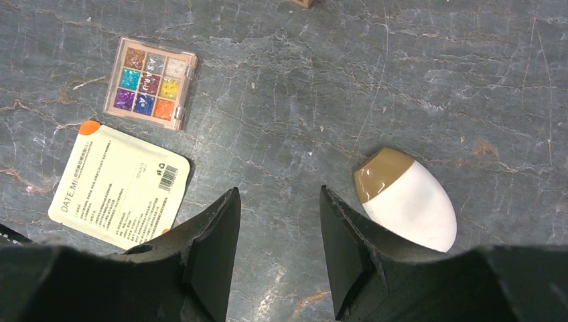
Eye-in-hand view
If you stretched a string from the surface at 337,83 straight to the surface at 28,208, how long would it be, in centimetres?
Answer: Approx. 31.4 cm
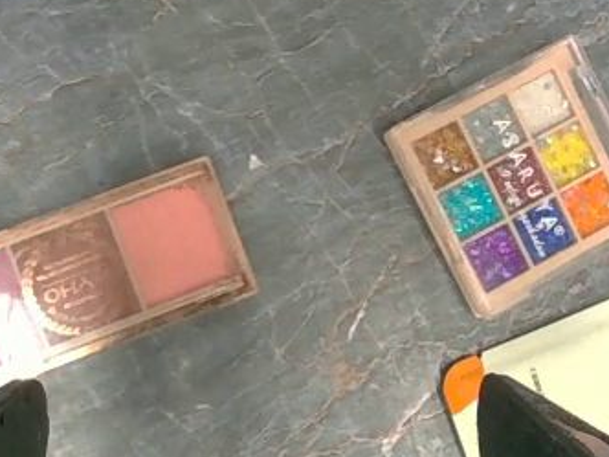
If you stretched a string from the surface at 35,375 straight to the surface at 83,224, how long would it be, in centimetres?
Answer: Approx. 5.1 cm
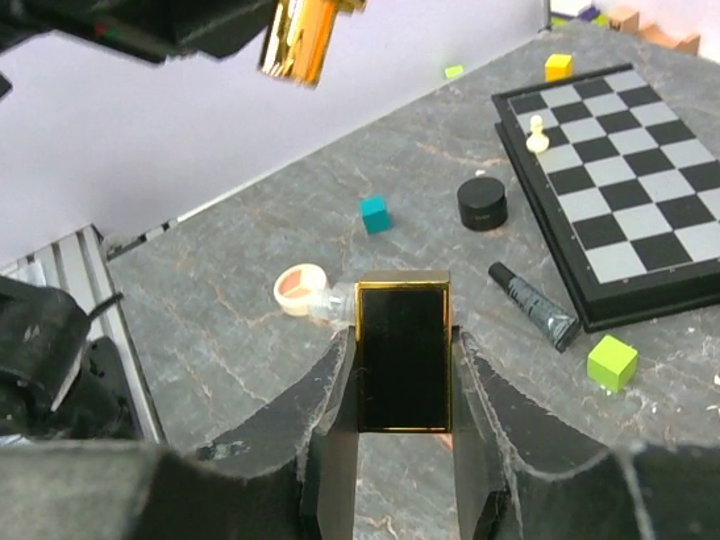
If you stretched a string from the surface at 374,175 straight to the surface at 150,131, how long would it be, in centimetres?
Answer: Approx. 27.2 cm
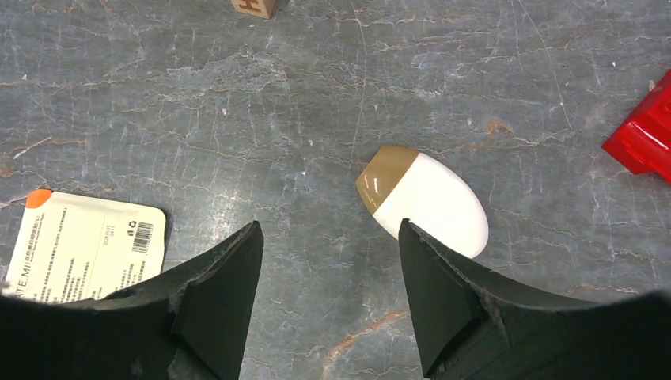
If you stretched a string from the surface at 298,47 straight to the surface at 30,244, how long would it be, in centimetres?
Answer: Approx. 25.5 cm
